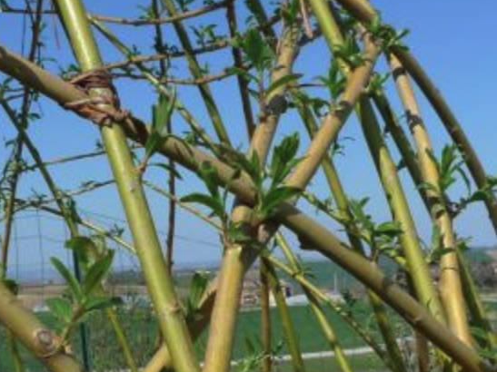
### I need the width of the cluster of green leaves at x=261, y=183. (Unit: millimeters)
Approximately 68mm.

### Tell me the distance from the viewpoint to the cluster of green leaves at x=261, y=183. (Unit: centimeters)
About 135.8cm.

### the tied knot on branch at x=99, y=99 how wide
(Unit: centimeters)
That'd be about 3.8cm.

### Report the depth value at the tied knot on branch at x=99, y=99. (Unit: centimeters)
I'd say 136.2cm.

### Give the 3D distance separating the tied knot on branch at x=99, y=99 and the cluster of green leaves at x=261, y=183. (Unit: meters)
Straight line: 0.153m.

